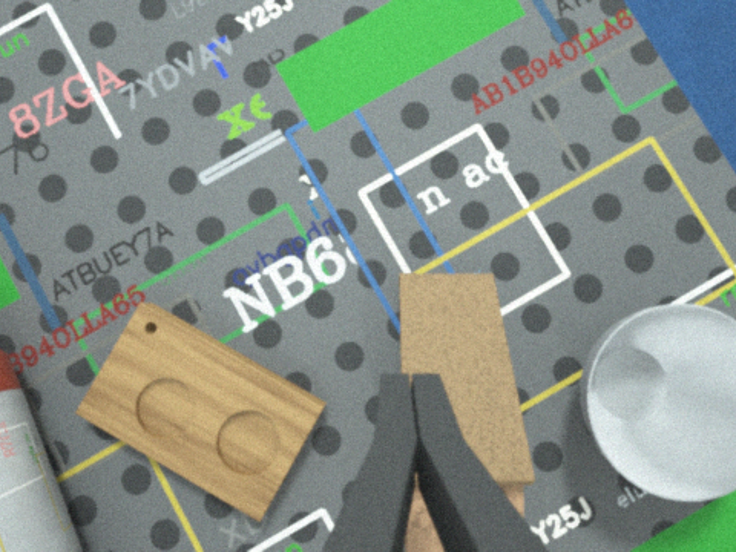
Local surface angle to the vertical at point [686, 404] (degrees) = 40
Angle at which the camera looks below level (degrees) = 86
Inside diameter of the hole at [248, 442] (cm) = 3.4
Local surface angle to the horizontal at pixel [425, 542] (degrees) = 0
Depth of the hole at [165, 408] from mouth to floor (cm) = 0.3
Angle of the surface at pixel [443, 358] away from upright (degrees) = 54
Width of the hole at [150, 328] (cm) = 0.7
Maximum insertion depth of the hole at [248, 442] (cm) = 0.4
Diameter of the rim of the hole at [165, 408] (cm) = 3.2
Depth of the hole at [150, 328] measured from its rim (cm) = 0.7
